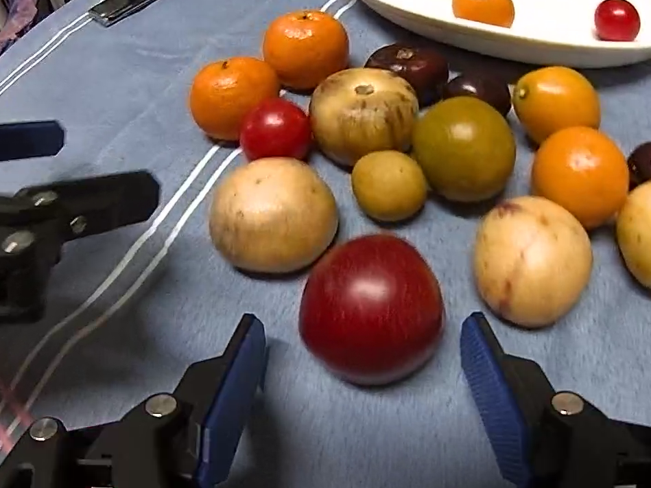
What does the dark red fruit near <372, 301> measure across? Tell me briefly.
I'd put it at 1.5 inches.
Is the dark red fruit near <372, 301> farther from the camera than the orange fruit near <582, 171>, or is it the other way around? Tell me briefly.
The farther one is the orange fruit.
